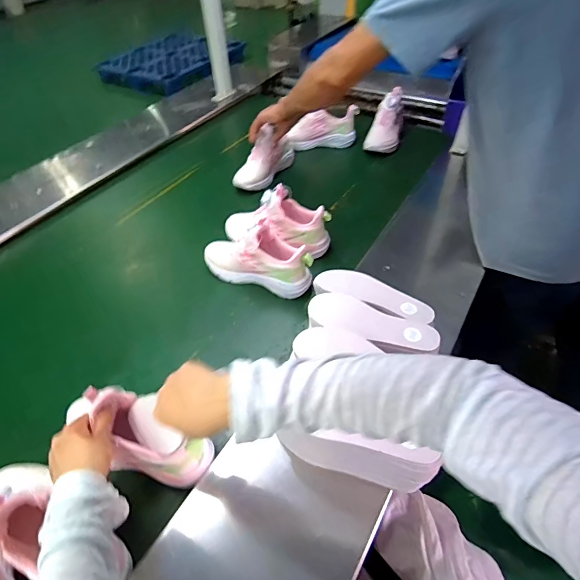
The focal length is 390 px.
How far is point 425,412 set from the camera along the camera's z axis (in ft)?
1.037

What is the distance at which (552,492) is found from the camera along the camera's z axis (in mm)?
235

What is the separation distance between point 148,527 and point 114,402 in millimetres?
186

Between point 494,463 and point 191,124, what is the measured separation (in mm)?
1422

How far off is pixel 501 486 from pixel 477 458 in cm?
2.3

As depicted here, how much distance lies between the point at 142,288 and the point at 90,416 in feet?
1.371

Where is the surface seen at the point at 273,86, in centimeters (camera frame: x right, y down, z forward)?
(-6.9, -78.6, 157.3)

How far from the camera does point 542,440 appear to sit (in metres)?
0.254

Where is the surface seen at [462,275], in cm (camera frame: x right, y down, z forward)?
(36.5, -2.7, 83.4)

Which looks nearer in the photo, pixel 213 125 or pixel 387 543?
pixel 387 543

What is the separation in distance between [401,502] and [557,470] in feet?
1.578

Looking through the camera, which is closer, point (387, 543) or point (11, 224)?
point (387, 543)

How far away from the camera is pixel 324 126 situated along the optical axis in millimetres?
1222

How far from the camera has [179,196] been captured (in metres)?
1.074

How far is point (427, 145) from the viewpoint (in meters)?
1.302

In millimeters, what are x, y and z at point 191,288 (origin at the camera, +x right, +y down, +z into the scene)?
(-216, 0, 848)

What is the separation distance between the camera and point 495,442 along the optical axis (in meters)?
0.273

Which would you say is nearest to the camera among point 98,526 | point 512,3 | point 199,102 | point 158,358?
point 98,526

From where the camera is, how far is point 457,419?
30.4 centimetres

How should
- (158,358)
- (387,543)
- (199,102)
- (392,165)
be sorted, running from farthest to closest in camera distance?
(199,102) → (392,165) → (158,358) → (387,543)

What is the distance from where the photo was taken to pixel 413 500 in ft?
2.131

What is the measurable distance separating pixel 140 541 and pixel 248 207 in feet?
2.600

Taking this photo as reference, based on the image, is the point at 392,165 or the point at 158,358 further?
the point at 392,165
